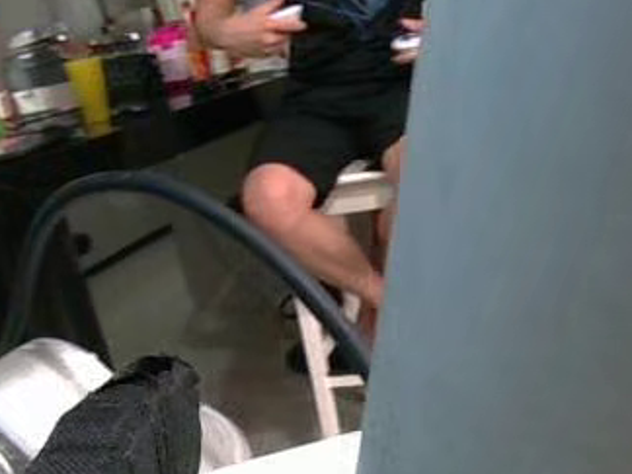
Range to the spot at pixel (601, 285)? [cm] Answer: 5.3
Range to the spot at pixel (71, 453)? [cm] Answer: 7.7
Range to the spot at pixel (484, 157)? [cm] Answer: 5.8
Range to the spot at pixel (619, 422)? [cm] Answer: 5.4
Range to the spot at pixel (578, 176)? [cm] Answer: 5.2
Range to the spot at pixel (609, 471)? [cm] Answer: 5.5
